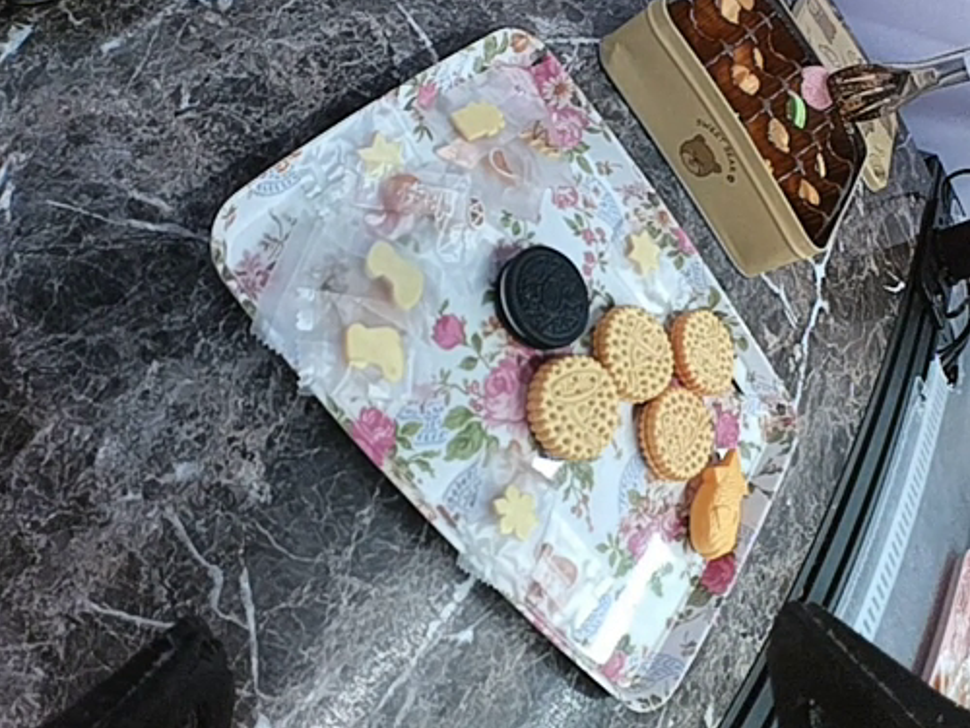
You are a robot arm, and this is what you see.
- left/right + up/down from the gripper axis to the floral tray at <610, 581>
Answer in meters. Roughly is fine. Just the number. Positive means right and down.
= (+0.05, +0.15)
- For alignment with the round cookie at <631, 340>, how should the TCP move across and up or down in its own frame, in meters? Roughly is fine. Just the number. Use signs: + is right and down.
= (+0.07, +0.06)
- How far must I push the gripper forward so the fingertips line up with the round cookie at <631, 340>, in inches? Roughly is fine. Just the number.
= 9
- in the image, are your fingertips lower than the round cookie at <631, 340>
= yes
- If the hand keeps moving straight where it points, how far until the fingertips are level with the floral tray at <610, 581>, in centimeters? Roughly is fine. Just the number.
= 15
